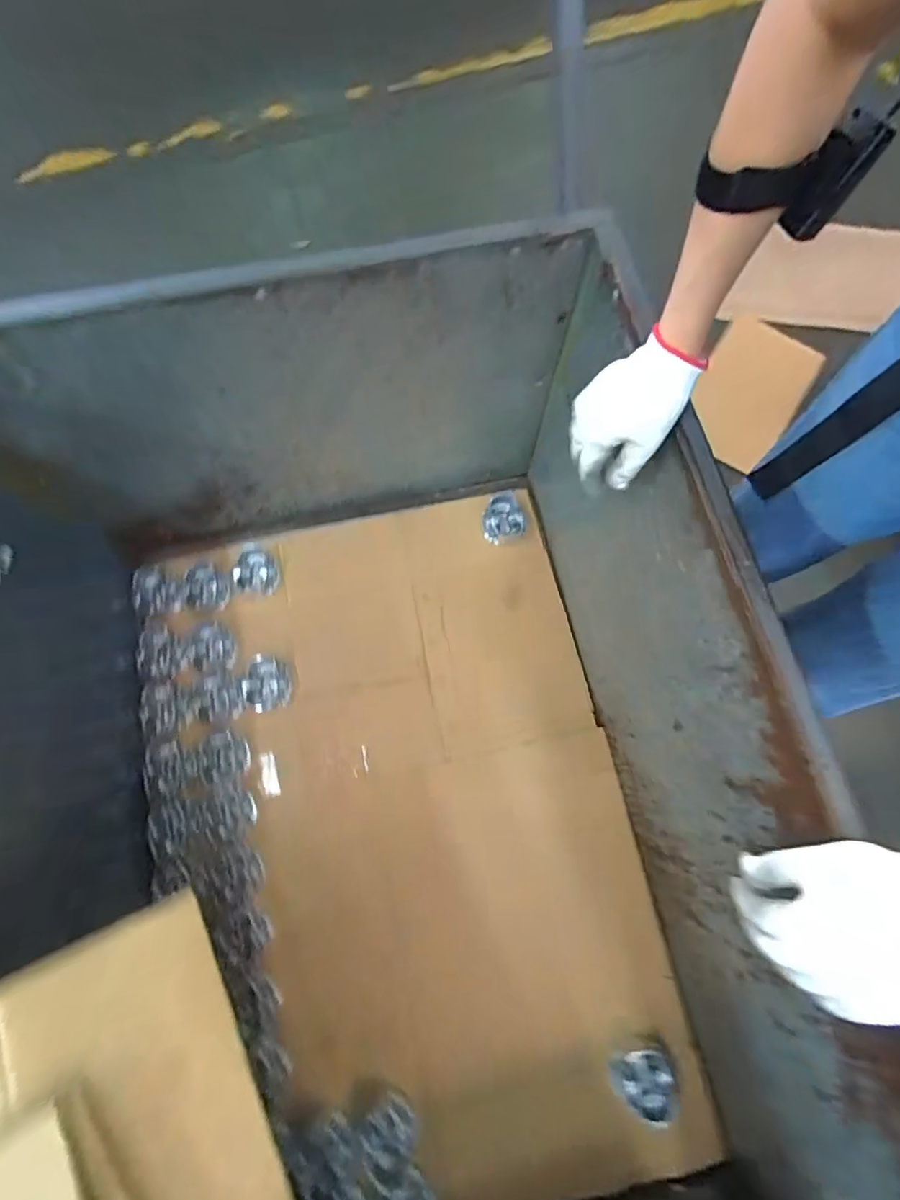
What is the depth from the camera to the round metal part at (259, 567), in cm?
89.9
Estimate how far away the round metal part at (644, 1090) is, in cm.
73.1
